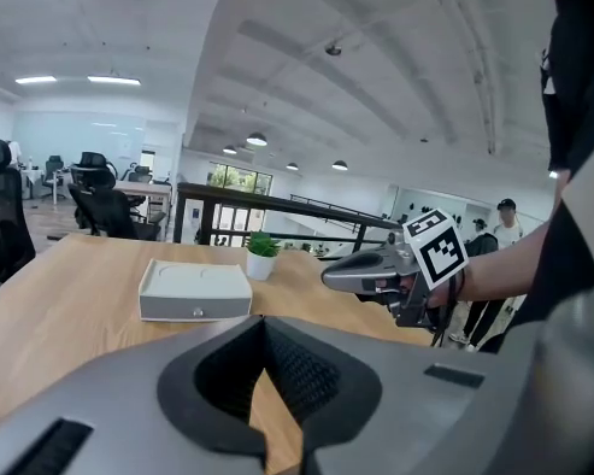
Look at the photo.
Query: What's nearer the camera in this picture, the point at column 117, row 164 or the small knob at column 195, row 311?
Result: The small knob at column 195, row 311.
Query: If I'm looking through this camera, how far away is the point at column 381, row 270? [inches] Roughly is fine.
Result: 10 in.
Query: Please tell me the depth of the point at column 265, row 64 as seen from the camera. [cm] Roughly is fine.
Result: 289 cm.
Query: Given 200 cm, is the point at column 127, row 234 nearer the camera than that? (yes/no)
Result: Yes.
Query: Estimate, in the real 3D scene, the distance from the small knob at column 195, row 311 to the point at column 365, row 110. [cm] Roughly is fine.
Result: 562 cm.
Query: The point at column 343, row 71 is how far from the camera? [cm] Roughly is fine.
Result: 296 cm.
